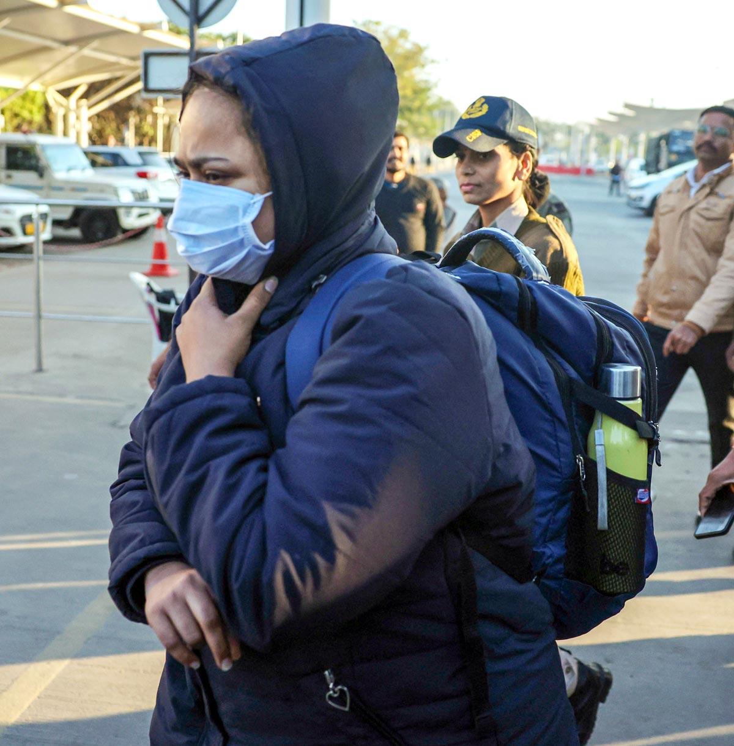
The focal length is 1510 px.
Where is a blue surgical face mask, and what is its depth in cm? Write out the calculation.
Pixel: (220, 231)
Edges: (181, 183), (259, 278)
Apparent span = sqrt((259 - 181)**2 + (278 - 183)**2) = 123 px
Actual span ~ 14.2 cm
Distance = focal length * actual span / apparent span = 1510 * 14.2 / 123 = 174.3 cm
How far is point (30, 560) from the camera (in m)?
3.904
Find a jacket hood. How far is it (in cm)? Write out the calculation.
Pixel: (315, 126)
Edges: (299, 28), (333, 245)
Apparent span = sqrt((333 - 299)**2 + (245 - 28)**2) = 220 px
Actual span ~ 24.2 cm
Distance = focal length * actual span / apparent span = 1510 * 24.2 / 220 = 166.1 cm
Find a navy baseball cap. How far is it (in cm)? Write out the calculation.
Pixel: (488, 126)
Edges: (433, 141), (531, 116)
Apparent span = sqrt((531 - 433)**2 + (141 - 116)**2) = 101 px
Actual span ~ 21.7 cm
Distance = focal length * actual span / apparent span = 1510 * 21.7 / 101 = 324.4 cm
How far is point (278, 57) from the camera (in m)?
1.659
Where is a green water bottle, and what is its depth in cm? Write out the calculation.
Pixel: (614, 492)
Edges: (609, 593), (621, 365)
Apparent span = sqrt((621 - 609)**2 + (593 - 365)**2) = 228 px
Actual span ~ 27.1 cm
Distance = focal length * actual span / apparent span = 1510 * 27.1 / 228 = 179.5 cm
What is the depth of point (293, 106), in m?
1.635
